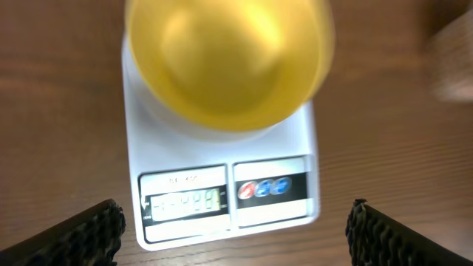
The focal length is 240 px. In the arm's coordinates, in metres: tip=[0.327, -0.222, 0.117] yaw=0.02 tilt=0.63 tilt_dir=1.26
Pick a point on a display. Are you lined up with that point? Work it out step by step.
Display: pixel (174, 205)
Where the gripper would land, going straight down: (207, 192)
Offset right in the picture ≈ -0.025 m
Offset up in the picture ≈ -0.009 m
Picture right, in the arm's axes = (cos(yaw), sin(yaw)) = (cos(0.02), sin(0.02)) = (1.000, 0.020)
Picture up, in the arm's axes = (-sin(yaw), cos(yaw)) = (-0.020, 1.000)
Move = offset right × picture right + offset up × picture up = -0.025 × (1.000, 0.020) + (-0.009) × (-0.020, 1.000) = (-0.025, -0.009) m
Goal = tip + move = (0.327, -0.222) + (-0.025, -0.009) = (0.302, -0.231) m
Length of the move = √((-0.025)² + (-0.009)²) = 0.027 m
Lined up (within 0.02 m)? 0.027 ≥ 0.02, so no
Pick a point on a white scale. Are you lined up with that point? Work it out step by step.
White scale: pixel (225, 185)
Where the gripper would land, going straight down: (207, 192)
Offset right in the picture ≈ 0.014 m
Offset up in the picture ≈ 0.006 m
Picture right, in the arm's axes = (cos(yaw), sin(yaw)) = (cos(0.02), sin(0.02)) = (1.000, 0.020)
Picture up, in the arm's axes = (-sin(yaw), cos(yaw)) = (-0.020, 1.000)
Move = offset right × picture right + offset up × picture up = 0.014 × (1.000, 0.020) + 0.006 × (-0.020, 1.000) = (0.014, 0.006) m
Goal = tip + move = (0.327, -0.222) + (0.014, 0.006) = (0.341, -0.216) m
Length of the move = √(0.014² + 0.006²) = 0.015 m
Lined up (within 0.02 m)? 0.015 < 0.02, so yes
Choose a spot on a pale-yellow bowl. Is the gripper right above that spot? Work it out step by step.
Pale-yellow bowl: pixel (232, 55)
Where the gripper would land, going straight down: (207, 192)
Offset right in the picture ≈ 0.012 m
Offset up in the picture ≈ 0.103 m
Picture right, in the arm's axes = (cos(yaw), sin(yaw)) = (cos(0.02), sin(0.02)) = (1.000, 0.020)
Picture up, in the arm's axes = (-sin(yaw), cos(yaw)) = (-0.020, 1.000)
Move = offset right × picture right + offset up × picture up = 0.012 × (1.000, 0.020) + 0.103 × (-0.020, 1.000) = (0.010, 0.103) m
Goal = tip + move = (0.327, -0.222) + (0.010, 0.103) = (0.337, -0.119) m
Length of the move = √(0.010² + 0.103²) = 0.103 m
Lined up (within 0.02 m)? 0.103 ≥ 0.02, so no
